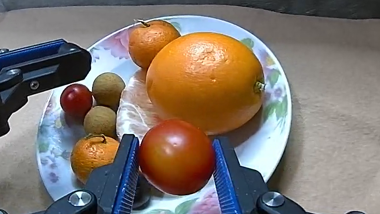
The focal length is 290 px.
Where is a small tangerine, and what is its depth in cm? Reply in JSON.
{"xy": [151, 42], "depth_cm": 20.6}
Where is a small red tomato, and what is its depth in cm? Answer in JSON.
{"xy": [76, 98], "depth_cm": 20.3}
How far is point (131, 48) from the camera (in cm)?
21.6
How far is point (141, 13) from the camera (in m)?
0.308
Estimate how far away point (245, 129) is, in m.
0.176
